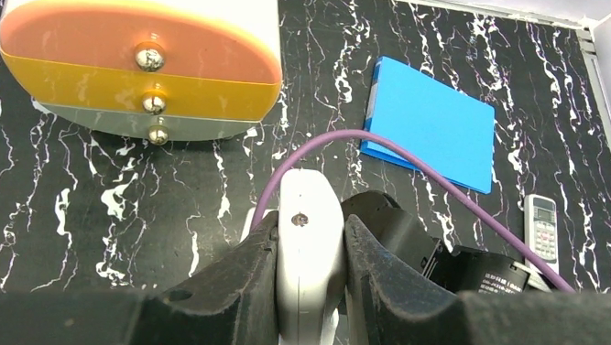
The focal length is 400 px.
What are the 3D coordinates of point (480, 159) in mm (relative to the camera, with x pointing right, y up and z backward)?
(281, 21, -624)

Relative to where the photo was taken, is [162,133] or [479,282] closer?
[479,282]

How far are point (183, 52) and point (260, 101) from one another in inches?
3.86

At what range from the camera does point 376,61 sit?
0.628 m

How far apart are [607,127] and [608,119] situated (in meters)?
0.023

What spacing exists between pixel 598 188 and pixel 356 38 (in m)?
0.512

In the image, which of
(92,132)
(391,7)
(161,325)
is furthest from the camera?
(391,7)

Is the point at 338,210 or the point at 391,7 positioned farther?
the point at 391,7

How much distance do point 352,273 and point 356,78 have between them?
1.771 ft

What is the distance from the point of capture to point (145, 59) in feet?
0.980

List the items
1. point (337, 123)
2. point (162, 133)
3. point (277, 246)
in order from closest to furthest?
point (277, 246), point (162, 133), point (337, 123)

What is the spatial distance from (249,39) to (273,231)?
229 mm

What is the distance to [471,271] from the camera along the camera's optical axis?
0.932 ft

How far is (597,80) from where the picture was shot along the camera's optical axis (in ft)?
2.538

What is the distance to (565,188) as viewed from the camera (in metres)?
0.665

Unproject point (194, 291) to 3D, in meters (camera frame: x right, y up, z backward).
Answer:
(-0.021, -0.023, -0.077)

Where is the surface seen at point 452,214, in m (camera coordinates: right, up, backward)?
(0.221, -0.063, -0.586)

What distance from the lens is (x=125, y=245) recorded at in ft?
1.493

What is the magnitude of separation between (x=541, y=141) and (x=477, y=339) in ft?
2.516

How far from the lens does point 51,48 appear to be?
30.3 cm

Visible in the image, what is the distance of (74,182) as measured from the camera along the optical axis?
45.9 cm

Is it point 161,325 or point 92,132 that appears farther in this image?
point 92,132

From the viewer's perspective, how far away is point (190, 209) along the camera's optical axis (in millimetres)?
486
